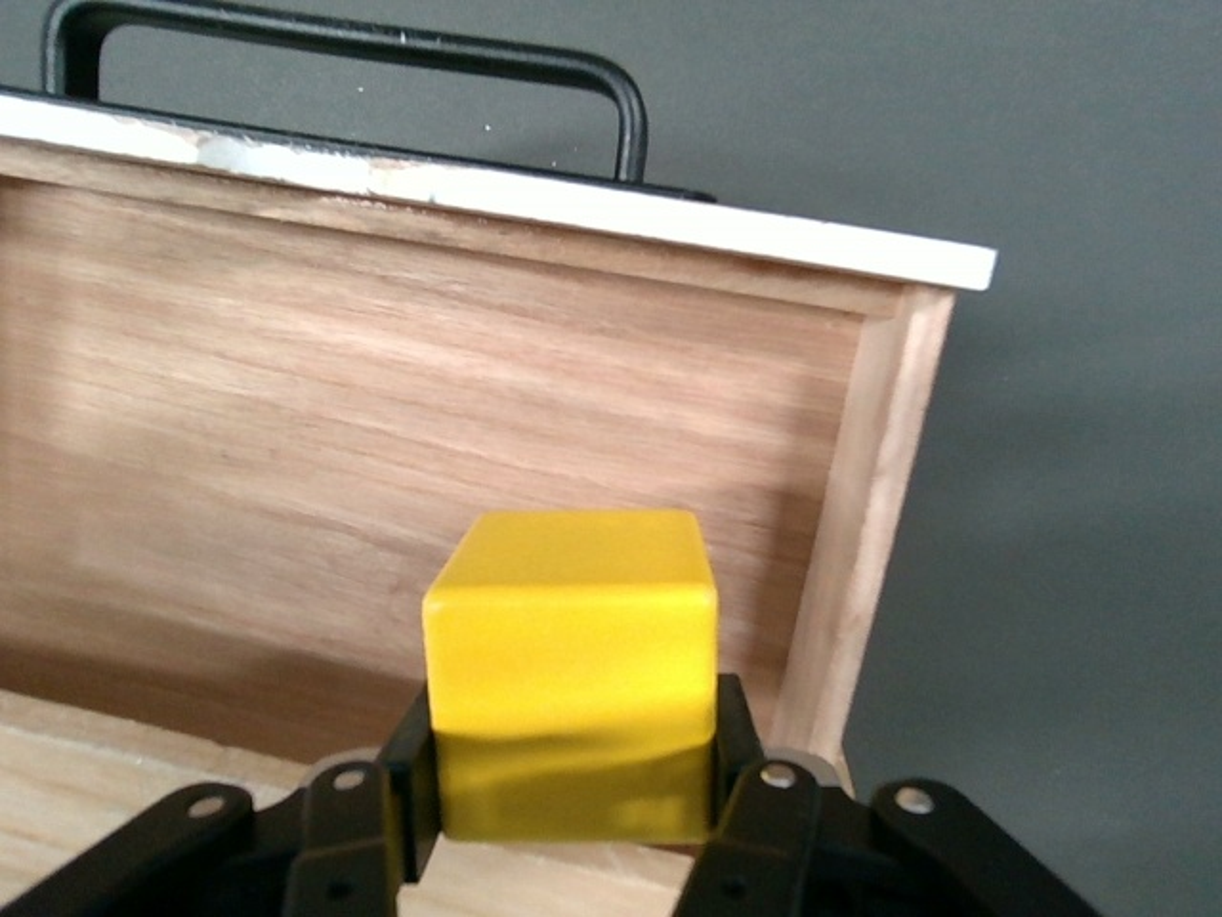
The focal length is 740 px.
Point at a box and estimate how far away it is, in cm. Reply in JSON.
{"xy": [287, 358], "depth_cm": 24.4}
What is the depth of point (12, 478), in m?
0.265
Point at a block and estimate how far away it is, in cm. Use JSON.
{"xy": [569, 621], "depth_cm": 12.5}
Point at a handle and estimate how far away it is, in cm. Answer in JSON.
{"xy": [506, 58], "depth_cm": 18.8}
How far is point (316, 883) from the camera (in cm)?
8.5
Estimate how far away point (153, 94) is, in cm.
34.2
